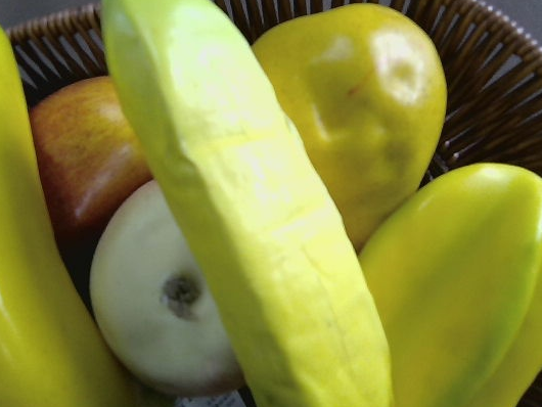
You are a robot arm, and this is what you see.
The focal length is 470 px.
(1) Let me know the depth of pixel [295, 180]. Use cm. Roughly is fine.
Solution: 11 centimeters
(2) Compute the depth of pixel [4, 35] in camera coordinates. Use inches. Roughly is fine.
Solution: 7 inches
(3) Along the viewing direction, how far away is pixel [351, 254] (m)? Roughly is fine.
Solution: 0.12 meters
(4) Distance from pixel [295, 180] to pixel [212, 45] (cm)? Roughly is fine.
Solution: 4 centimeters
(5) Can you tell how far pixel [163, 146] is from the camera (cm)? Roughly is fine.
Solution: 11 centimeters
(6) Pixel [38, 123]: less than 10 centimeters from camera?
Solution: Nope
